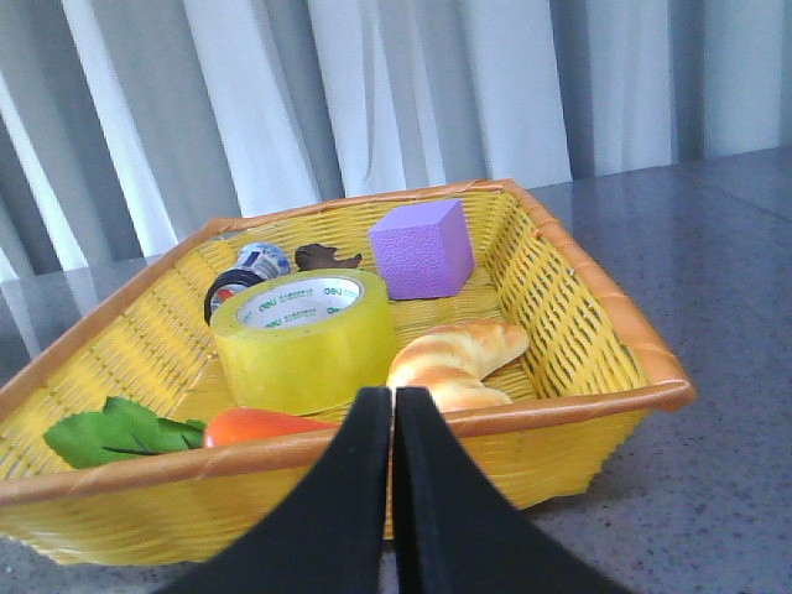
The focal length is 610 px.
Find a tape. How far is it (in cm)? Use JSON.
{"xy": [303, 340], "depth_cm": 33.5}
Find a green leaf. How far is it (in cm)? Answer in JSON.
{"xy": [113, 431], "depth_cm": 26.6}
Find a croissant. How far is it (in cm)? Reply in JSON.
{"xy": [457, 359], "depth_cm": 30.6}
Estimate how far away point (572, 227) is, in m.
0.594
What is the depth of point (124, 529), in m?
0.228
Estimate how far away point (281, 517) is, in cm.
7.2
